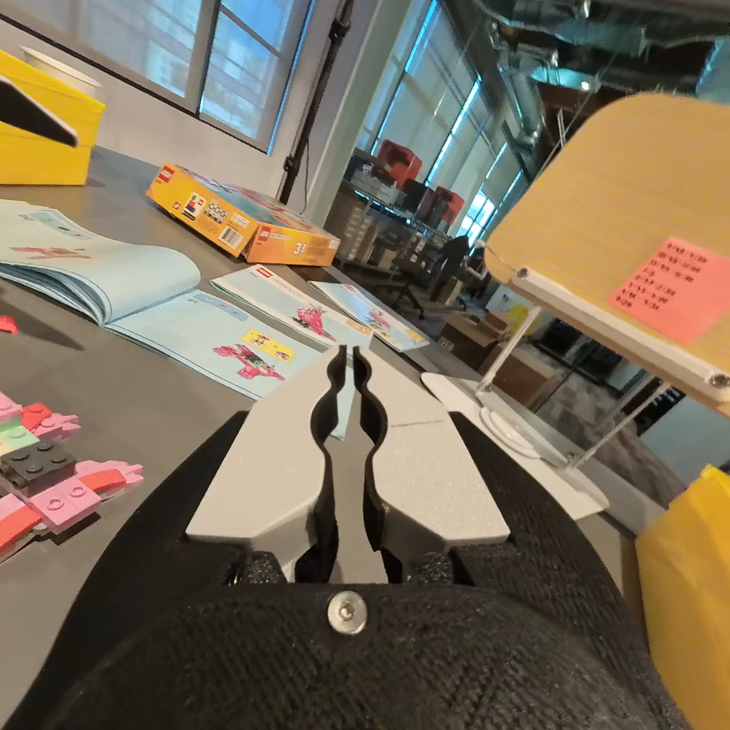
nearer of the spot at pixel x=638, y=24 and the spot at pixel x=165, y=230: spot at pixel x=165, y=230
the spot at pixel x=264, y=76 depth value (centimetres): 292
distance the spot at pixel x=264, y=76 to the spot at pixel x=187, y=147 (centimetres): 92
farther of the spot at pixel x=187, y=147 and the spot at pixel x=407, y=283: spot at pixel x=407, y=283
